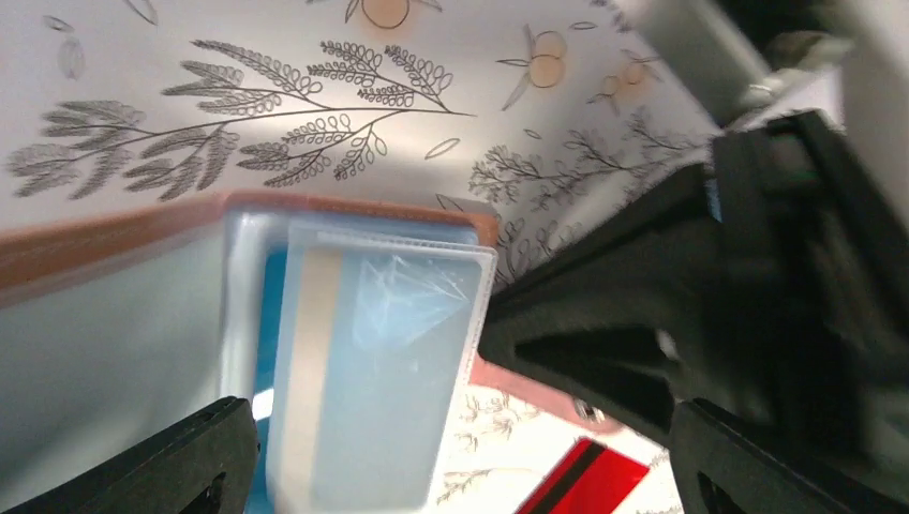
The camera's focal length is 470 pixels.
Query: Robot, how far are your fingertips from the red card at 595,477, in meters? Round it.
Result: 0.15 meters
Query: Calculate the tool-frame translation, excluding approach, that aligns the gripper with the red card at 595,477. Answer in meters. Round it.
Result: 0.06 meters to the right, 0.11 meters down
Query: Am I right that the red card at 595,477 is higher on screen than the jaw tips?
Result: no
